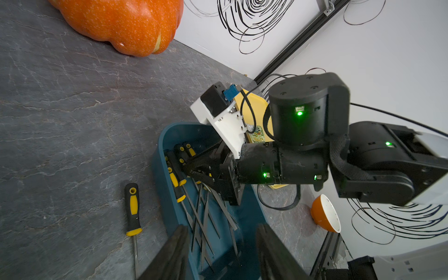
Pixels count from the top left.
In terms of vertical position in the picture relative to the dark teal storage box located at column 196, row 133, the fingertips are further down.
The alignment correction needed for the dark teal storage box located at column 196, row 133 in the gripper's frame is 5.0 cm left and 3.6 cm down.
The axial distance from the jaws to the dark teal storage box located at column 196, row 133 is 21.6 cm.
